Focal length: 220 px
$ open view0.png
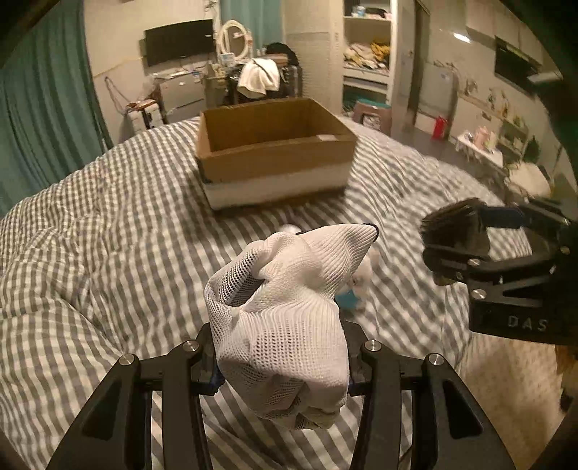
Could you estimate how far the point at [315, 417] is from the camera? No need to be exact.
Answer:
I'd estimate 0.07 m.
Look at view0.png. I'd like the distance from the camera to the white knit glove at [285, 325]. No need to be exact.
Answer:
The camera is 0.07 m from the white knit glove at [285, 325].
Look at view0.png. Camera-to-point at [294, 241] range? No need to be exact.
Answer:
Somewhere near 0.10 m.
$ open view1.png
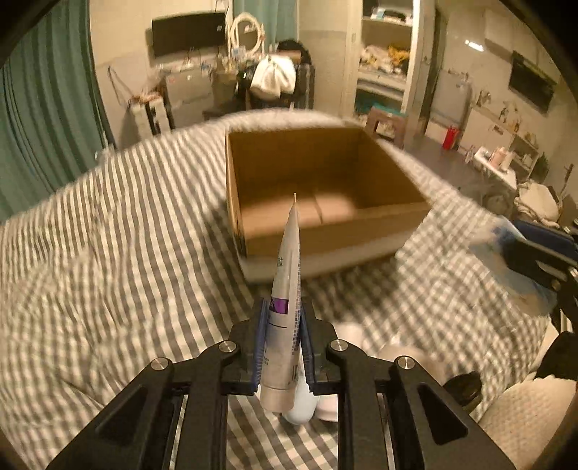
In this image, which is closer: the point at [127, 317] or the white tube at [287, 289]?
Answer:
The white tube at [287, 289] is in front.
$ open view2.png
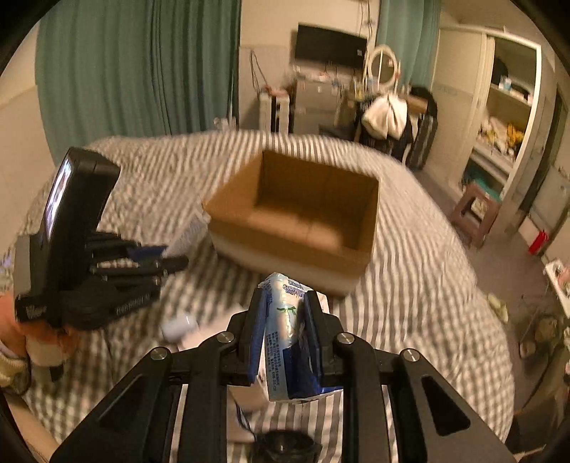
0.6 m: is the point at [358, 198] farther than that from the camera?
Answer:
no
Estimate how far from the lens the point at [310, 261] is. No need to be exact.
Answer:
Roughly 0.27 m from the viewpoint.
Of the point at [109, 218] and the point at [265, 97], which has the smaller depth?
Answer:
The point at [109, 218], it seems.
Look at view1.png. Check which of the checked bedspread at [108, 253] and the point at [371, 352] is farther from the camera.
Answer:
The farther one is the checked bedspread at [108, 253].
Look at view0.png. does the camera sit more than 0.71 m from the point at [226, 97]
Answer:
yes
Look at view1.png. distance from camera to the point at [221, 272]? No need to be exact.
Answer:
Its depth is about 0.27 m.
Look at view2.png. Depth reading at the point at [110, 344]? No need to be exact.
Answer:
Around 0.22 m.
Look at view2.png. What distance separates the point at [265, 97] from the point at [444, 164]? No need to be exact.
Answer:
Roughly 2.16 m.
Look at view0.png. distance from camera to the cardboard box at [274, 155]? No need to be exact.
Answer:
0.26 m.
